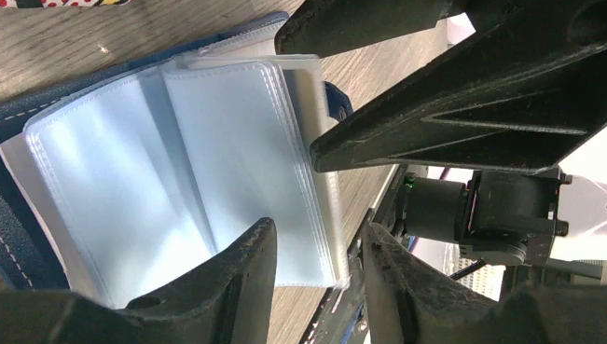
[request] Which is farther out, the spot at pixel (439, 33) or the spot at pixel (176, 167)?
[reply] The spot at pixel (439, 33).
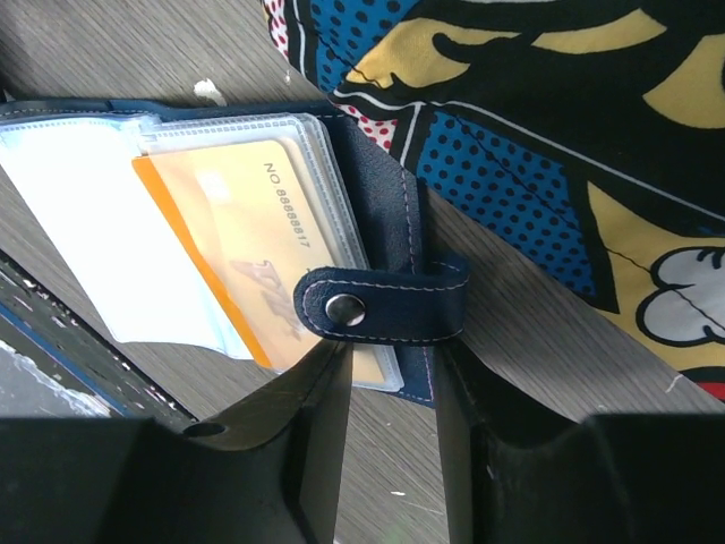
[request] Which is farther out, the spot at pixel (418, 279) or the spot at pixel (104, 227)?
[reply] The spot at pixel (104, 227).
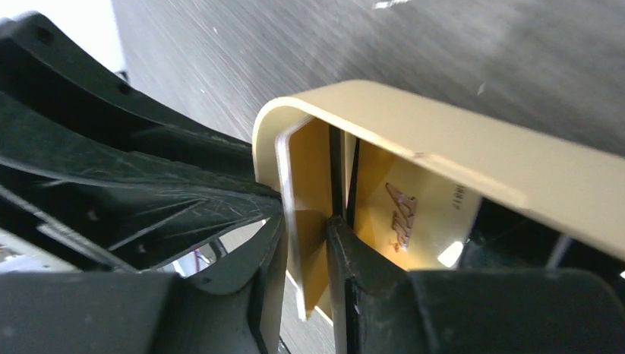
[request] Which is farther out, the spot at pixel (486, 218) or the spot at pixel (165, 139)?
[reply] The spot at pixel (165, 139).
